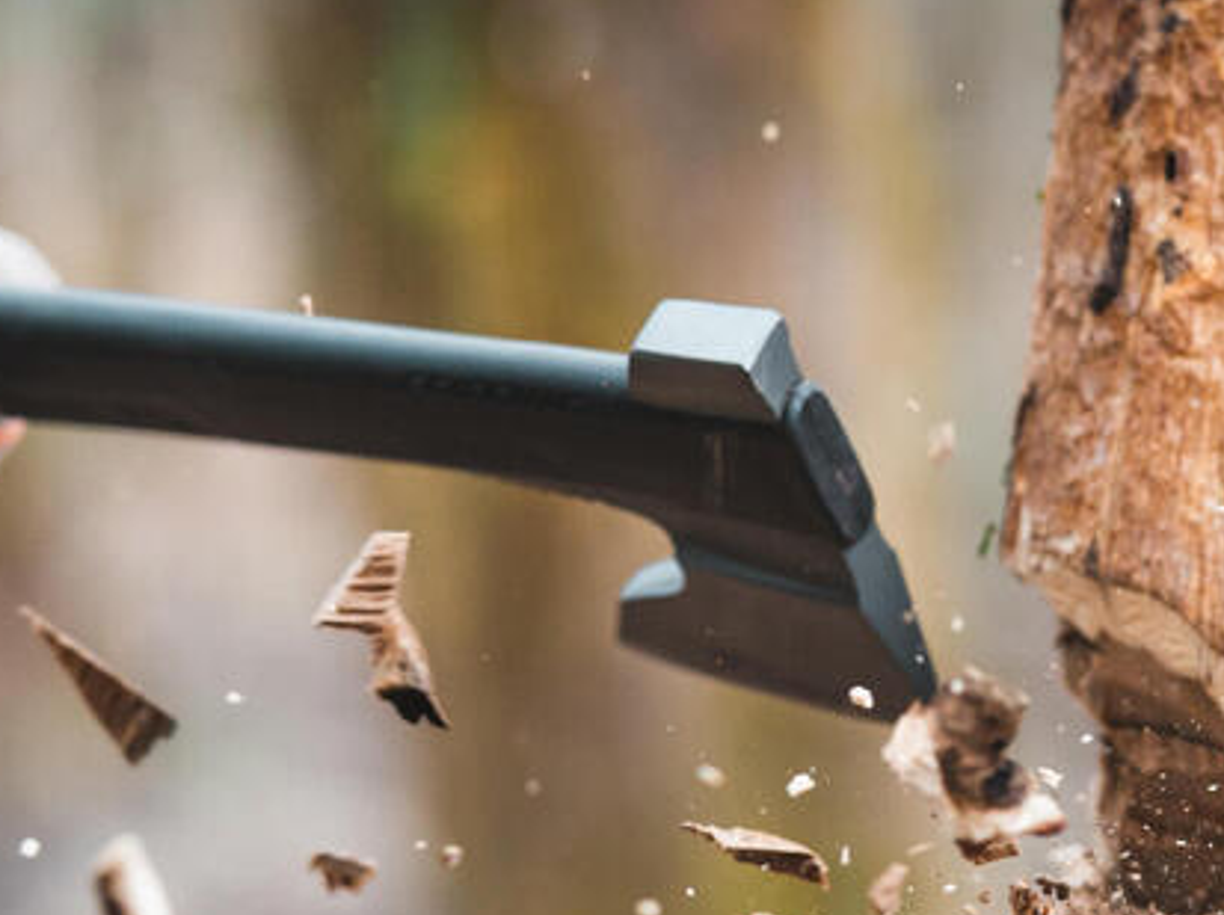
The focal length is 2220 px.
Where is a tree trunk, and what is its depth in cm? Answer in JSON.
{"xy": [1198, 682], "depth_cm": 59.7}
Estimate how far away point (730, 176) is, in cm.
65.6
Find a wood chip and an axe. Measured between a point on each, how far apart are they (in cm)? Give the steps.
Wood chip: at (383, 626), depth: about 63.9 cm
Axe: at (511, 421), depth: about 58.6 cm
Offset across the image: about 6.7 cm
Depth offset = 63.9 - 58.6 = 5.3 cm
Total distance = sqrt(offset across the image^2 + depth offset^2) = sqrt(6.7^2 + 5.3^2) = 8.5 cm
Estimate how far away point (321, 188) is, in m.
0.68
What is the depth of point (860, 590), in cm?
58.0
